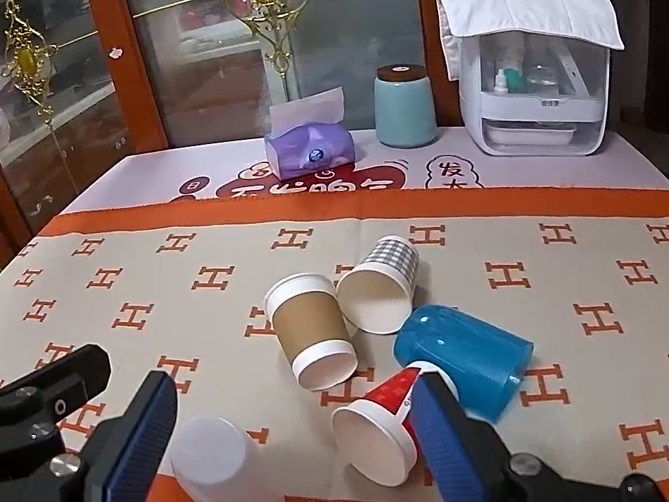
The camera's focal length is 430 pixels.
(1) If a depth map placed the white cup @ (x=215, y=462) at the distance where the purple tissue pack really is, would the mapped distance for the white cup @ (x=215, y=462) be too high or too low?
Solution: too high
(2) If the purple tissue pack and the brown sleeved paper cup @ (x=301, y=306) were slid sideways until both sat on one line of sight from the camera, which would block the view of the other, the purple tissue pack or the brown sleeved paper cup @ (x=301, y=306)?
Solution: the brown sleeved paper cup
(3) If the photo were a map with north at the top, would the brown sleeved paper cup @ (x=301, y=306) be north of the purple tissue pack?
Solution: no
